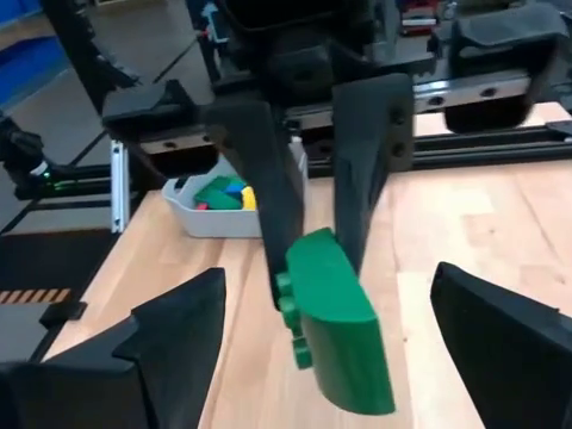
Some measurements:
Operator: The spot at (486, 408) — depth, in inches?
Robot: Roughly 3.1in.
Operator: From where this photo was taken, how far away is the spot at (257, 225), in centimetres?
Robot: Roughly 53.7cm.
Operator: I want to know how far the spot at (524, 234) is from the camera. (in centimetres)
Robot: Roughly 48.0cm.
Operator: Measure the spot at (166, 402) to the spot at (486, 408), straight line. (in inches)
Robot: Roughly 2.5in.
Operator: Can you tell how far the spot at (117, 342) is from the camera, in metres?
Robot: Roughly 0.063m.
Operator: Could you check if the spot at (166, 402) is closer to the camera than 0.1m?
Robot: Yes.
